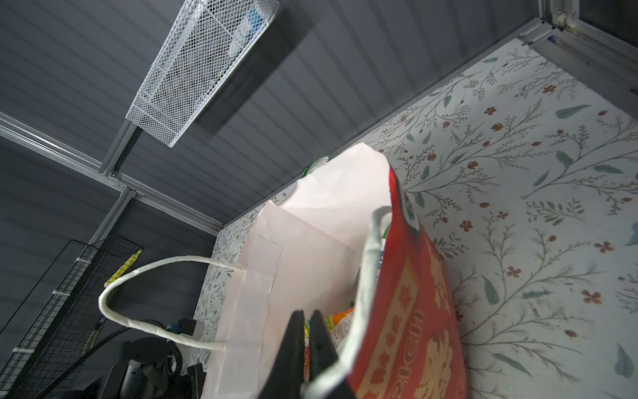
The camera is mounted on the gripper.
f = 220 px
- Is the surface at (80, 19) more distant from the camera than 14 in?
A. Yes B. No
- A. Yes
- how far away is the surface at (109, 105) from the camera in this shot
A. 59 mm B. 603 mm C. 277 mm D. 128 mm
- B. 603 mm
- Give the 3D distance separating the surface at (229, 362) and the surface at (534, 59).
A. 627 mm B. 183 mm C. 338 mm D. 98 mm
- A. 627 mm
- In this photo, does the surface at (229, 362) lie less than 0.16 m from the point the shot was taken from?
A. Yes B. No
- B. No
